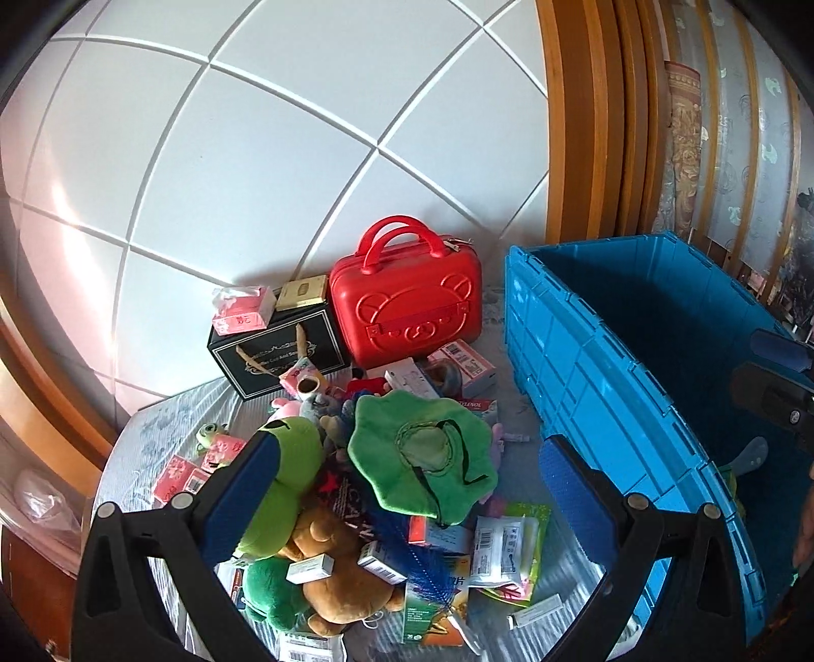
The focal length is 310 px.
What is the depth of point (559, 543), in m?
0.362
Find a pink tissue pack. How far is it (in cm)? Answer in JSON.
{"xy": [242, 302], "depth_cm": 52.8}
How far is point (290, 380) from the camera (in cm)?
58.1
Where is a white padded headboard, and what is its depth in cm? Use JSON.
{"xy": [255, 154], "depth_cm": 46.5}
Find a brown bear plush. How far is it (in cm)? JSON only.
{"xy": [336, 569], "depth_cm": 30.2}
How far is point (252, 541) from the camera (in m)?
0.265
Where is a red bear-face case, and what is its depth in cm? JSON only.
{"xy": [408, 300], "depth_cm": 56.7}
